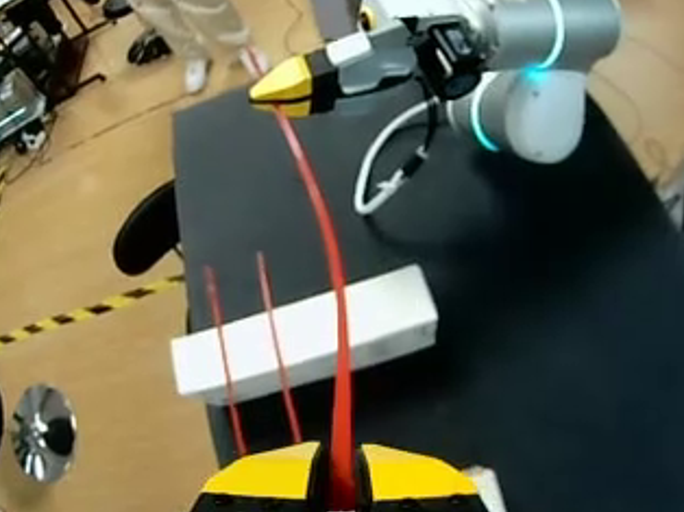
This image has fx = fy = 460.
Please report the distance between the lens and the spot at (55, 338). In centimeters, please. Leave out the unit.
154.1
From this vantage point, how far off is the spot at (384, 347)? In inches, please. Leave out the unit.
18.7
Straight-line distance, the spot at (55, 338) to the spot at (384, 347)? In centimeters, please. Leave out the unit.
159.7
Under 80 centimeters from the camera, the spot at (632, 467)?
Yes.
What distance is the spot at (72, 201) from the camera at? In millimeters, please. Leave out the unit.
1811
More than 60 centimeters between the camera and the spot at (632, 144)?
Yes.
